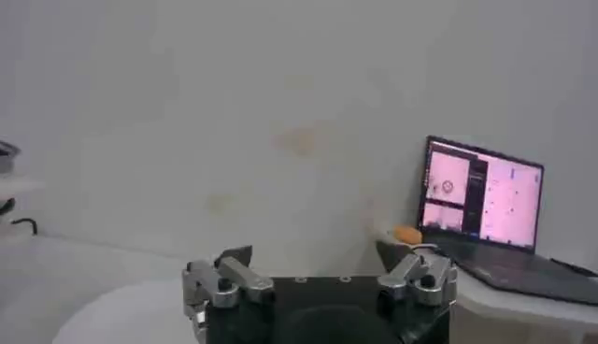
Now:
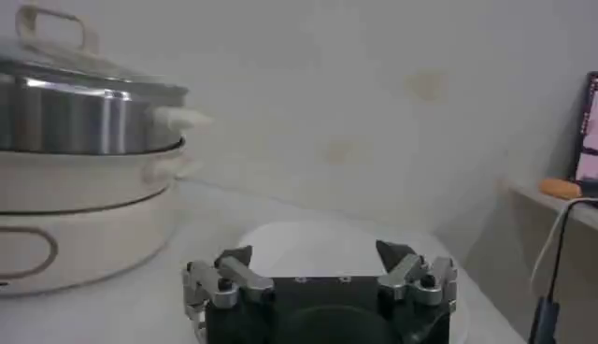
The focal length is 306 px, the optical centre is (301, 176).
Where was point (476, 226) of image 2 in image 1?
[349, 269]
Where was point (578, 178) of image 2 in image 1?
[425, 223]
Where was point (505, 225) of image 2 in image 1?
[373, 266]
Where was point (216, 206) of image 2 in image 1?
[74, 265]
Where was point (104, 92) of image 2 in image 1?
out of view
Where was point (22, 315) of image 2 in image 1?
out of view
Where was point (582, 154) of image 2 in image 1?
[426, 203]
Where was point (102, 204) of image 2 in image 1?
out of view
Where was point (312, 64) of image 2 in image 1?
[189, 118]
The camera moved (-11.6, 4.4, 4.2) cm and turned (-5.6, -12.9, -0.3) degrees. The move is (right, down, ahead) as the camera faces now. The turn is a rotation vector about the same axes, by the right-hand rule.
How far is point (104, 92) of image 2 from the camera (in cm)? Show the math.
In image 1: out of view, so can't triangulate
Depth by eye ≈ 27.8 cm
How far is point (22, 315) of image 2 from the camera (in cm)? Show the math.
In image 1: out of view, so can't triangulate
Depth by eye ≈ 28.2 cm
